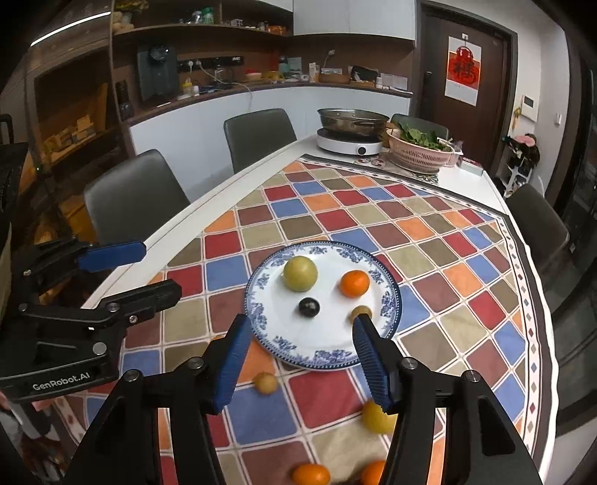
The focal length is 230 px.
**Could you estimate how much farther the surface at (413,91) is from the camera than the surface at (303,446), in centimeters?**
125.8 centimetres, approximately.

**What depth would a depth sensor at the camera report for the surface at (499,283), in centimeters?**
Close to 32.7 centimetres.

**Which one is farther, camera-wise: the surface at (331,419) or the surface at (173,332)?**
the surface at (173,332)

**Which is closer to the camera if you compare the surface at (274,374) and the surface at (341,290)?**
The surface at (274,374) sits closer.

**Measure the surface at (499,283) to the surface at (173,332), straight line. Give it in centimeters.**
Estimated: 57.6 centimetres.

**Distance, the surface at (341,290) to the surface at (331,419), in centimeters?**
Somewhere around 17.3 centimetres.

